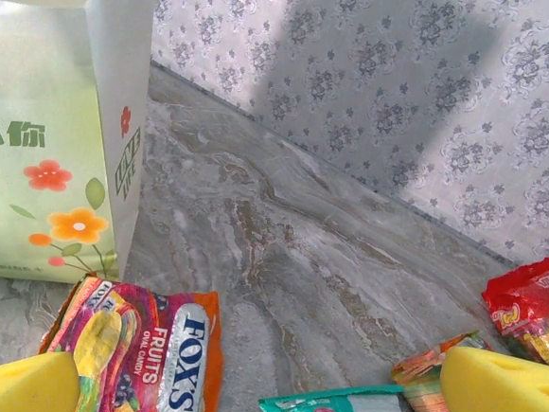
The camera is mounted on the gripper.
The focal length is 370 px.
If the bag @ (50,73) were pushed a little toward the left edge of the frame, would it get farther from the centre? Yes.
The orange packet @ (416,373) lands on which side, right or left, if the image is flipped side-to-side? Left.
